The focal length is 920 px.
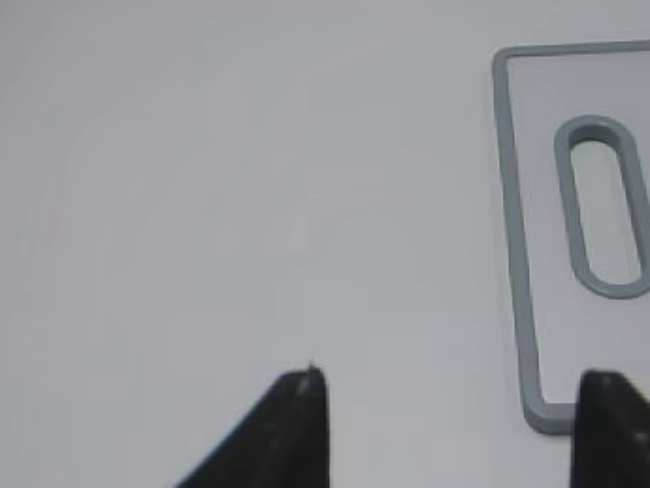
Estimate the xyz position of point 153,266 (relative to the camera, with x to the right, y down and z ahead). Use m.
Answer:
(-0.080, 0.010, 0.449)

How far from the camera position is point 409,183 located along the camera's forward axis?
0.457m

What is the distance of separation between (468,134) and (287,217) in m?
0.103

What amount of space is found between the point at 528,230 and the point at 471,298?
4.4 cm

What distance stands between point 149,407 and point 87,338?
0.162 ft

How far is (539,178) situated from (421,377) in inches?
4.74

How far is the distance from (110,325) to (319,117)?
152mm

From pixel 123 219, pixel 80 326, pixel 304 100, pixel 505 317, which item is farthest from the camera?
pixel 304 100

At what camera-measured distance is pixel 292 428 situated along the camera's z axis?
3.98 inches

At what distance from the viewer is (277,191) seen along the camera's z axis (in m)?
0.467

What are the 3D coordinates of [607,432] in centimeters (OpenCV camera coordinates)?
(3.0, 2.0, 9.7)

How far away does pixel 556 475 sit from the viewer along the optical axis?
355mm

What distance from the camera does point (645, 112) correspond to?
1.496 feet

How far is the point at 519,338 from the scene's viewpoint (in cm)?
39.1

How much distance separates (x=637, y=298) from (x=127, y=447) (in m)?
0.222

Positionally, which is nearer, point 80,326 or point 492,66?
point 80,326

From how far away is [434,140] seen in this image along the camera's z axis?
0.473m

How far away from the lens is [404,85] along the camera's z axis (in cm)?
50.2

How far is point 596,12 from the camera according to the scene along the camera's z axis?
0.516 metres

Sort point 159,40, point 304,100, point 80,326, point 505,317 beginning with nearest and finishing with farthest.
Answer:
point 505,317
point 80,326
point 304,100
point 159,40

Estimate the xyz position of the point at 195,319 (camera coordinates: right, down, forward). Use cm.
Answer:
(-5.7, 3.3, 42.7)

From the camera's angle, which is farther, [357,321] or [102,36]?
[102,36]

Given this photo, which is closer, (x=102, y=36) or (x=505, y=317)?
(x=505, y=317)
